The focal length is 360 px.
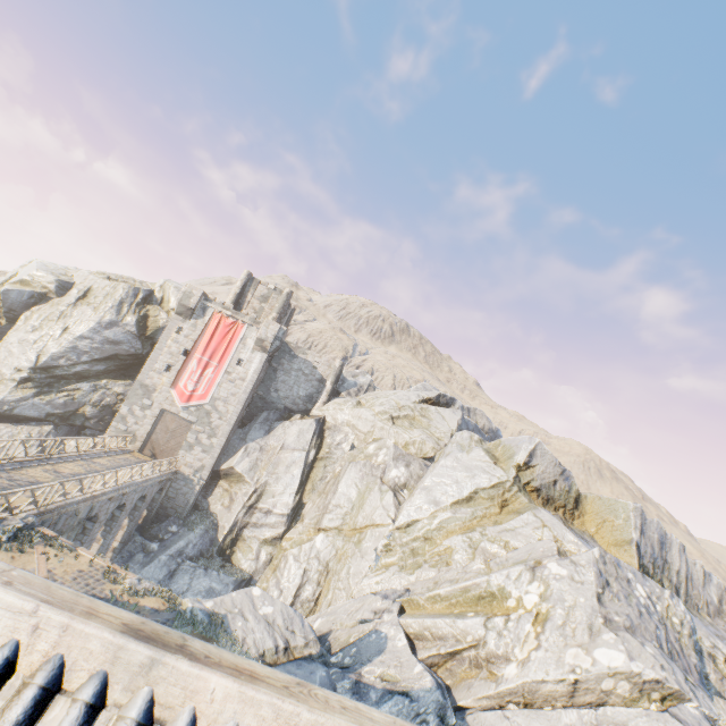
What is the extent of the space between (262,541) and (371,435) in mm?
11541

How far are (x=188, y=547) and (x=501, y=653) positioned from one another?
22.7 meters

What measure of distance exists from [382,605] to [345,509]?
31.0 feet

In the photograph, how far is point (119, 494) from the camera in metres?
21.2

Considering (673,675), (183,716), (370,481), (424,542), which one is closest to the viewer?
(183,716)

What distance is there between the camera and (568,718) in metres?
9.49

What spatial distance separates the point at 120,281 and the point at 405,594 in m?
39.3

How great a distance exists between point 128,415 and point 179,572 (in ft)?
44.1

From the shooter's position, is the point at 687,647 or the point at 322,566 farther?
the point at 322,566

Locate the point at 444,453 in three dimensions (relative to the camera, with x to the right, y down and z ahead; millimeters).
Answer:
(5740, 6382, 25688)

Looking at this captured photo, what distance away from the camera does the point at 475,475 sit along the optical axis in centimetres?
2262

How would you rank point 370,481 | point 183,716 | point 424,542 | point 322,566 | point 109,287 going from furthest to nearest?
point 109,287
point 370,481
point 322,566
point 424,542
point 183,716

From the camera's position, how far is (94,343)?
1227 inches

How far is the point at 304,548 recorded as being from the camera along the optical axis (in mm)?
23281

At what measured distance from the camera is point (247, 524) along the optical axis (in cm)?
2775

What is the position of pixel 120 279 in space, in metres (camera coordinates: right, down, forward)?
(-25.23, -8.69, 37.81)

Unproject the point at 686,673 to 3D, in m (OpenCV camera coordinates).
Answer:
(11.82, 11.32, 13.25)

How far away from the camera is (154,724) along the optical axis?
1396 millimetres

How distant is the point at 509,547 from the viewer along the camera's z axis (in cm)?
1847

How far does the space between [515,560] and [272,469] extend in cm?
2043

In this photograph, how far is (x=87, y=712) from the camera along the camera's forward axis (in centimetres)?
133

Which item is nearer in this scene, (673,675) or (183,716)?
(183,716)
